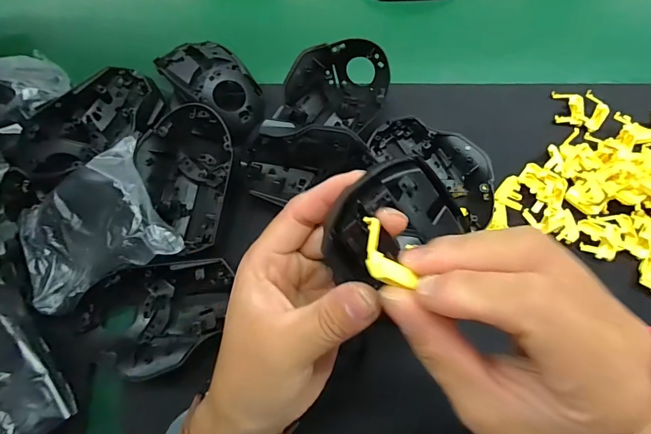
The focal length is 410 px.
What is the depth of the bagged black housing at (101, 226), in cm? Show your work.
Opposite edges: (34, 308), (175, 232)
Real size ≈ 11.7 cm
Size in the image = √((175 - 34)² + (308 - 232)²) = 160 px
Depth = focal length × real size / size in the image = 410 × 11.7 / 160 = 30.0 cm
